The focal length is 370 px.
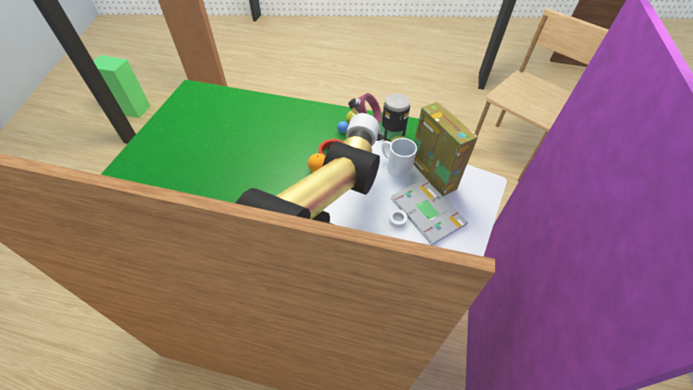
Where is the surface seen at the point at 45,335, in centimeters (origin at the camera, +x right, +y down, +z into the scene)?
(-143.6, 66.9, 174.0)

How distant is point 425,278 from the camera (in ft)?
1.713

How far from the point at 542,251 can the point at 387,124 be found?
2.008 feet

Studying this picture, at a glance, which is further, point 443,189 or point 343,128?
point 343,128

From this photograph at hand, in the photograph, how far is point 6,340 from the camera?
1.724 meters

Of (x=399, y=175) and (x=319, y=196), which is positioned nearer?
(x=319, y=196)

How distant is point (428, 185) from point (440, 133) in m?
0.181

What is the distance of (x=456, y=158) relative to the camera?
0.968 metres

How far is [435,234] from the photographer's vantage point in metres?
0.996

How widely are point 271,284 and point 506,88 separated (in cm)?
209.1

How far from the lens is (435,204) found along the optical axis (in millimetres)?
1060

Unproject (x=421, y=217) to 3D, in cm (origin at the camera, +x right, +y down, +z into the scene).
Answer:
(21.3, 6.4, 103.0)

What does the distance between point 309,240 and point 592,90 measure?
3.047 feet

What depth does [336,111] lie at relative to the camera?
1339 millimetres

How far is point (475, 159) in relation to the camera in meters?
2.500

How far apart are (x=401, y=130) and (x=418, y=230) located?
0.352m

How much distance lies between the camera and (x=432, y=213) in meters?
1.039

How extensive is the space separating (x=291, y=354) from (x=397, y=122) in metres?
0.764

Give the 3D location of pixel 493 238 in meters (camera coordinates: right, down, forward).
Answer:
(0.666, 0.199, 1.659)

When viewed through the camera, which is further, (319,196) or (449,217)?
(449,217)

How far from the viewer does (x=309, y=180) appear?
0.747 meters
